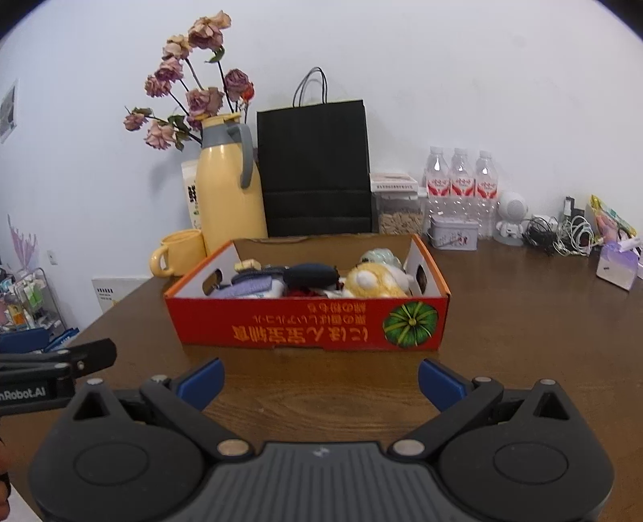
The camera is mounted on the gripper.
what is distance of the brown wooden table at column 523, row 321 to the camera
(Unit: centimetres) 34.9
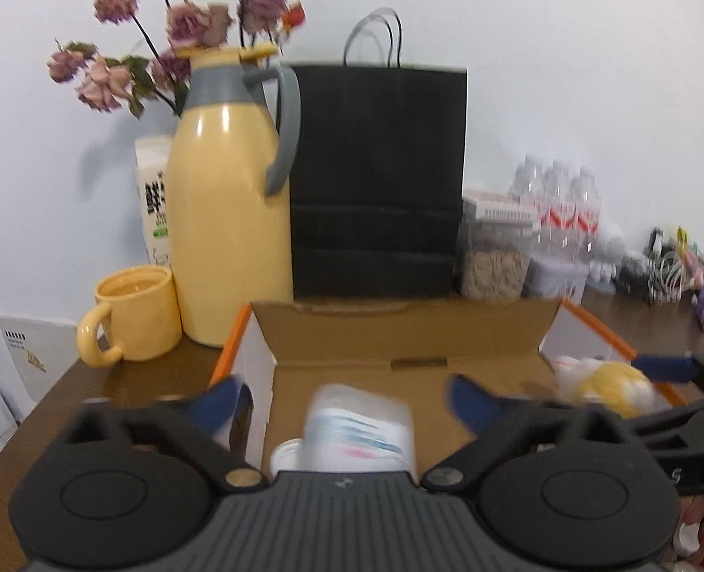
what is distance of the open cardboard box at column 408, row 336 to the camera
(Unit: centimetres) 32.3
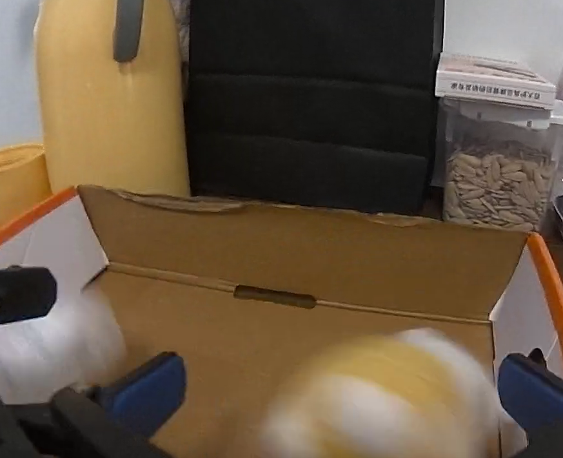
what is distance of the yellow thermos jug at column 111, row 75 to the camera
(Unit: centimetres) 36.3
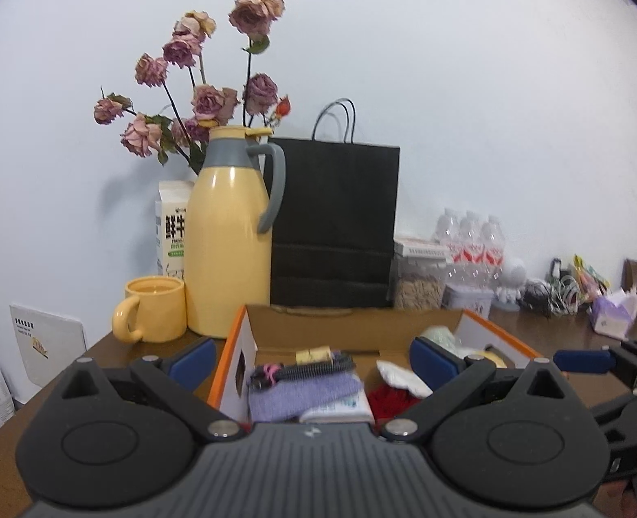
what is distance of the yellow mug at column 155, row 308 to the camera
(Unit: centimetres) 37.9
